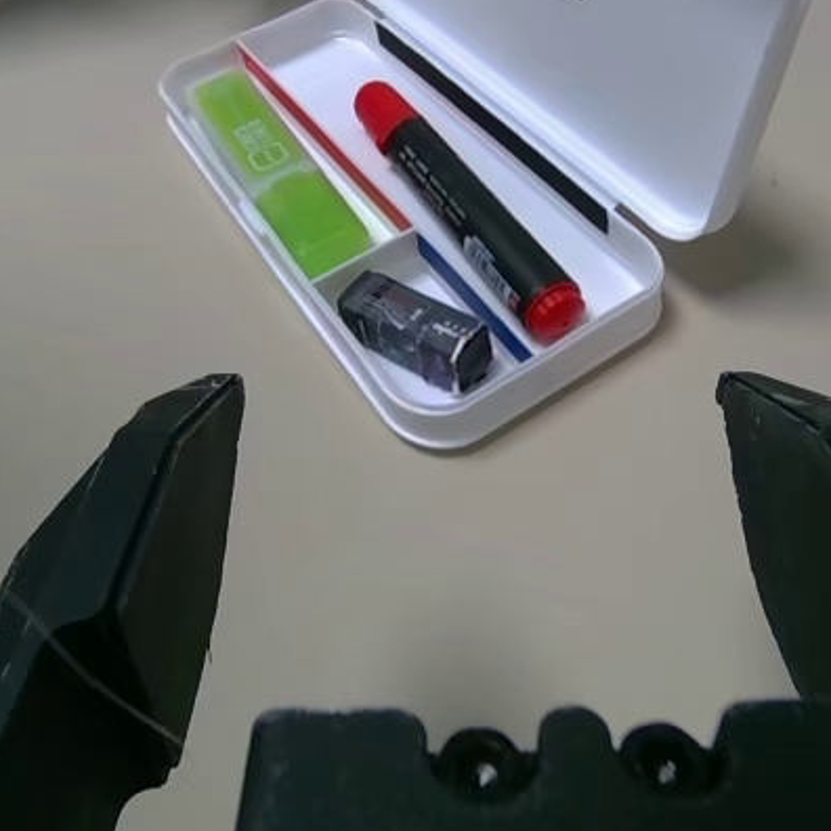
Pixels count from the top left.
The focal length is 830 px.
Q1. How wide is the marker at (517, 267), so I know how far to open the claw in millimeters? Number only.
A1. 15

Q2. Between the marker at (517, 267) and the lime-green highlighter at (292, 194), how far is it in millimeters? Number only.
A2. 77

